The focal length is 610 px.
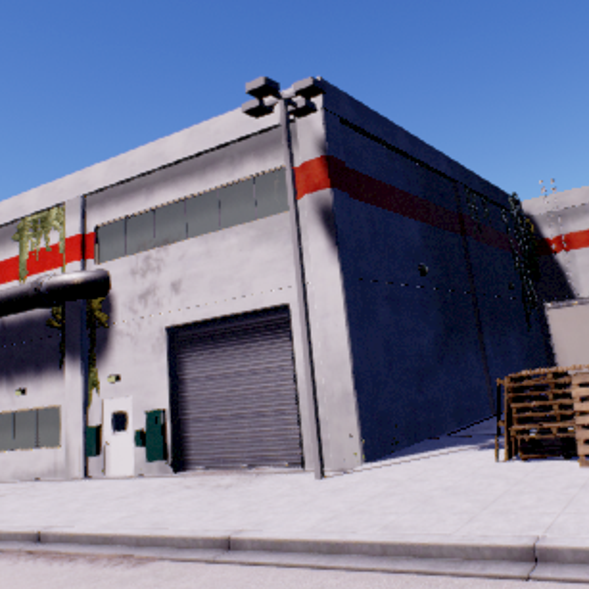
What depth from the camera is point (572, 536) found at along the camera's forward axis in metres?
8.05

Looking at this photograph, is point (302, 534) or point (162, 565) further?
point (162, 565)

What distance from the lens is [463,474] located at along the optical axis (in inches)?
518

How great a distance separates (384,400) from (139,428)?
27.7ft

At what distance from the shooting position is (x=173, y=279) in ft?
69.2

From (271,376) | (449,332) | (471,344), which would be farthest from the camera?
(471,344)

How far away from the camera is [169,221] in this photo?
2154 cm

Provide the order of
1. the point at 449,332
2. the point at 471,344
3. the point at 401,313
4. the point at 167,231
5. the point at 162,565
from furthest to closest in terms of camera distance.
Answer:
the point at 471,344
the point at 449,332
the point at 167,231
the point at 401,313
the point at 162,565

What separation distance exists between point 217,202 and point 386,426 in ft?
28.9

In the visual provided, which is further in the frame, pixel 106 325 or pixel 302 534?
pixel 106 325

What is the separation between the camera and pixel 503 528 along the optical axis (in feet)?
29.1

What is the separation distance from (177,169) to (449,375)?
12.2m

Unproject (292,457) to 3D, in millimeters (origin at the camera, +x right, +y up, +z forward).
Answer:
(39, -4487, 18319)

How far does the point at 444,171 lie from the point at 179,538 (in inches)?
731

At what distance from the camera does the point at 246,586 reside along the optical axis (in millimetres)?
9075

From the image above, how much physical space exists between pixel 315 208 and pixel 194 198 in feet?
17.1

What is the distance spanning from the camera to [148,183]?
22.1 metres

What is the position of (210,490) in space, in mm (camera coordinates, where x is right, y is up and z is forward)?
(-1934, -4566, 15842)

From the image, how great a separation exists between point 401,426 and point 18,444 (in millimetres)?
15255

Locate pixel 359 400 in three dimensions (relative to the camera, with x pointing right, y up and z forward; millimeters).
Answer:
(1798, -2699, 16739)

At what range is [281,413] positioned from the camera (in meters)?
18.6

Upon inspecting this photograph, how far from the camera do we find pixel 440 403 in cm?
2146
